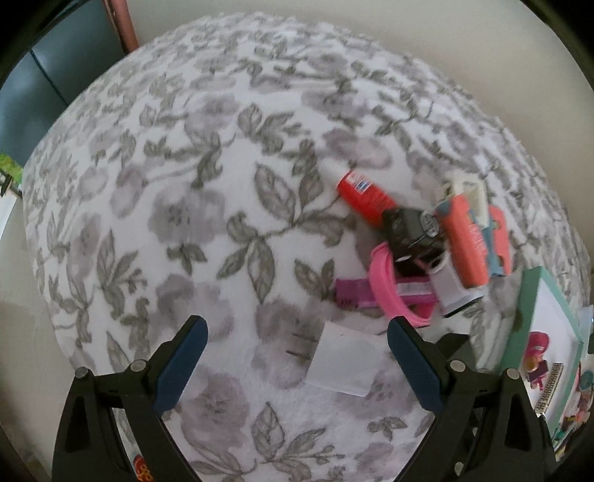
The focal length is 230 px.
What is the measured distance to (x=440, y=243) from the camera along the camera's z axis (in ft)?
0.443

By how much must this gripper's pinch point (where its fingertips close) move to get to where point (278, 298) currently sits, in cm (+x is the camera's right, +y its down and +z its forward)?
(-1.2, -0.4, 2.6)

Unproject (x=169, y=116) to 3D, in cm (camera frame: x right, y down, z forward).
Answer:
(-14.8, -16.1, 20.0)

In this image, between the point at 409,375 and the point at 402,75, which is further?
the point at 402,75

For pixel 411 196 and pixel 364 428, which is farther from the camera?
pixel 411 196

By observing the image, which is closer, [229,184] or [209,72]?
[229,184]

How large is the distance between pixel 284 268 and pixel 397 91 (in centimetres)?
27.7

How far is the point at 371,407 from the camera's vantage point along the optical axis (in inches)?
5.41

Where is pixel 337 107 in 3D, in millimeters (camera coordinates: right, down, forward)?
(45, -160, 207)

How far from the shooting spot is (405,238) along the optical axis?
12.7 centimetres

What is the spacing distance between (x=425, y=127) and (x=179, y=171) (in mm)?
272

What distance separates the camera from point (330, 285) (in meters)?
0.160

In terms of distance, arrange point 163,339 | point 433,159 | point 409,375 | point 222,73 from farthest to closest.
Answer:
point 222,73 → point 433,159 → point 163,339 → point 409,375

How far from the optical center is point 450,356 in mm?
119

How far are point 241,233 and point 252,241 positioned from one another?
0.011 m

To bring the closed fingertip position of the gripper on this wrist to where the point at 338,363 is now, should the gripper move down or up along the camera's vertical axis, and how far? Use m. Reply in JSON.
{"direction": "down", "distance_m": 0.030}

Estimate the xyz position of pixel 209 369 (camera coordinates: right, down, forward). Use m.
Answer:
(-0.062, 0.083, 0.141)

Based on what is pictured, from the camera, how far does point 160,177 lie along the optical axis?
0.179m

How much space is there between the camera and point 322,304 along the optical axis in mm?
157

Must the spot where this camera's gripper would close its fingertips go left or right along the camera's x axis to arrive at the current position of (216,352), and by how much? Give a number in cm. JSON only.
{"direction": "left", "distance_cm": 5.6}

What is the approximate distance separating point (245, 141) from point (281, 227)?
0.312ft

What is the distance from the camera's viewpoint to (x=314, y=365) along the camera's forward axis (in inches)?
4.82

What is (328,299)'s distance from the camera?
0.158 metres

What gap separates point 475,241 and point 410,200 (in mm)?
71

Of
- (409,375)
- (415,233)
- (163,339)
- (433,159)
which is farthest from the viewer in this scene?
(433,159)

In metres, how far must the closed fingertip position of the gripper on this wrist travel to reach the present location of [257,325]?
0.037

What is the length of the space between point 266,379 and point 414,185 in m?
0.205
